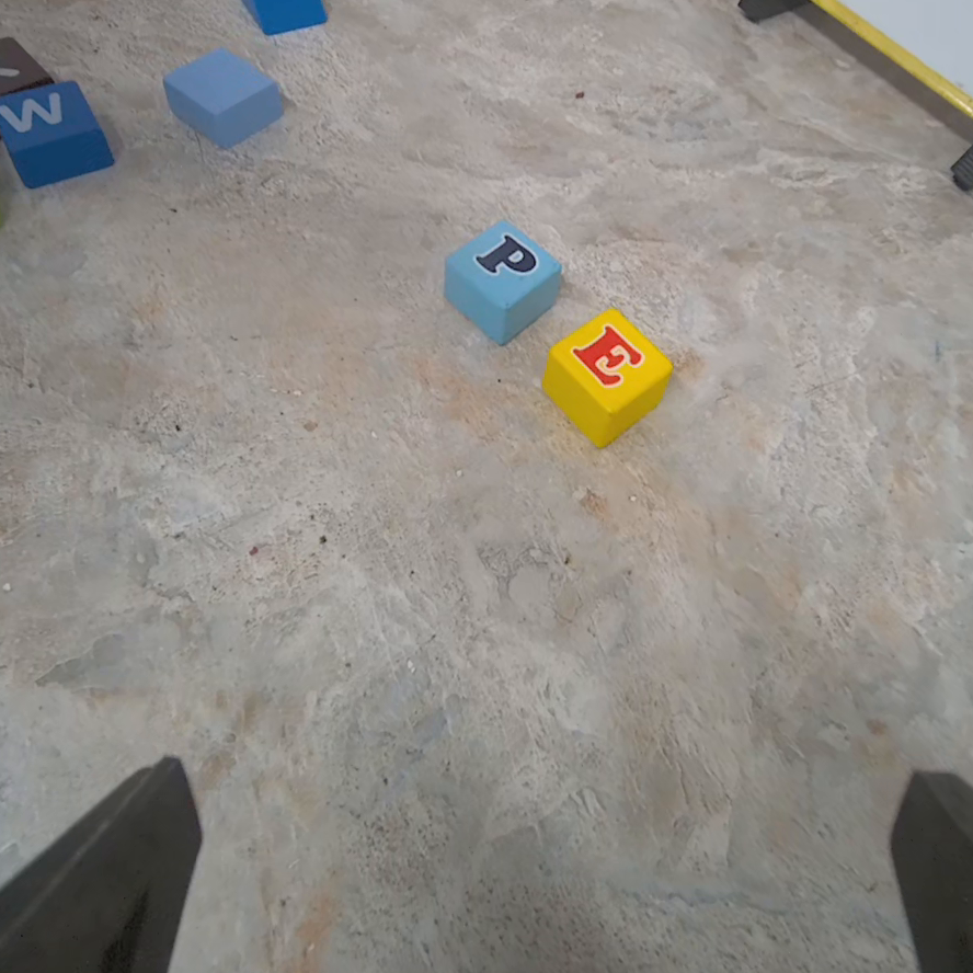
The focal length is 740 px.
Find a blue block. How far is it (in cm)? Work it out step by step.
Position in the image: (503, 277)
Endpoints: (466, 244), (539, 317)
Size in pixels = √((539 − 466)² + (317 − 244)²) = 103 px
Real size ≈ 3.4 cm
Distance = focal length × real size / size in pixels = 740 × 3.4 / 103 = 24.4 cm
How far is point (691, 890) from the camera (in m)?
0.173
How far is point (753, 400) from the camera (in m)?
0.255
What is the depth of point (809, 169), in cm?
33.0
